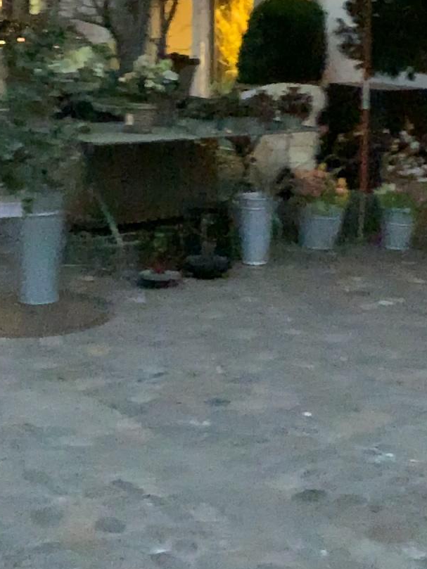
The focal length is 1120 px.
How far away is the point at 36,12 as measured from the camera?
193 inches

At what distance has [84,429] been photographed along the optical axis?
3.73 m

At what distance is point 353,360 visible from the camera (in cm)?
449

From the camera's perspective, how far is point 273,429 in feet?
12.4

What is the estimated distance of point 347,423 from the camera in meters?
3.85

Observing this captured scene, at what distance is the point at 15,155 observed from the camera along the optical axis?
4.73 m

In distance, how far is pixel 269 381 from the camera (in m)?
4.24
